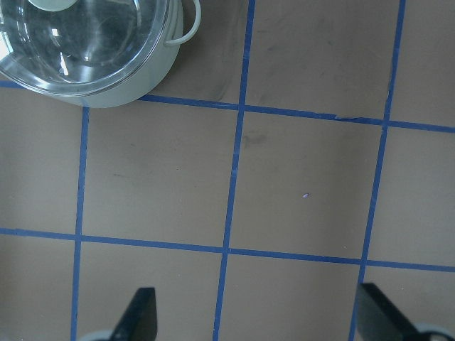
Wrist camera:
How would the gripper need to translate, in its own coordinates, for its tips to touch the lid at 67,47 (inches)? A rough figure will do. Say it as you would aloud.
left: nine inches, up: eight inches, forward: thirteen inches
